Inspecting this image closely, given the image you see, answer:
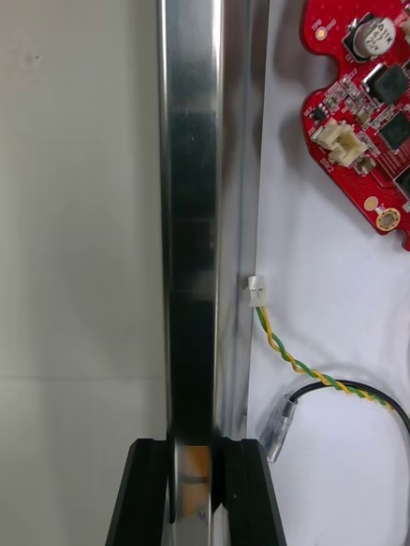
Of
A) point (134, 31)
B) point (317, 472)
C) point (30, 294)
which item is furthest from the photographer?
point (317, 472)

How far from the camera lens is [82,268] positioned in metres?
0.104

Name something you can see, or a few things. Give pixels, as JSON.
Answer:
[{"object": "board", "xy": [386, 113]}, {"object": "black cable", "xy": [375, 390]}]

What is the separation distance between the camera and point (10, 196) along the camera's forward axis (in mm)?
98

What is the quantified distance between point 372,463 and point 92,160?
13.3cm

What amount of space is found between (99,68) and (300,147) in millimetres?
53

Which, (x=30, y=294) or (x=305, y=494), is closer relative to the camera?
(x=30, y=294)

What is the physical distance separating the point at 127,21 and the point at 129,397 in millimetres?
105

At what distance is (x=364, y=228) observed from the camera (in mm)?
100

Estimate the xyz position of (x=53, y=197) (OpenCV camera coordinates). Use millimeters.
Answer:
(-41, -20, 98)

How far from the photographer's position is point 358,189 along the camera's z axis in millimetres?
92

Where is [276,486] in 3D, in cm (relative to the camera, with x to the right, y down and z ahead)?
(2.6, 7.6, 13.2)

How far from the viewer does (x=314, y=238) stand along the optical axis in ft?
0.330

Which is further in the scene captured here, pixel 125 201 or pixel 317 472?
pixel 317 472

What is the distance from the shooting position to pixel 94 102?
90 mm

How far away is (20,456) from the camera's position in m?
0.128

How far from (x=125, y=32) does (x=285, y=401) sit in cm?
11.2

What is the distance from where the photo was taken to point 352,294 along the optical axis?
0.106 metres
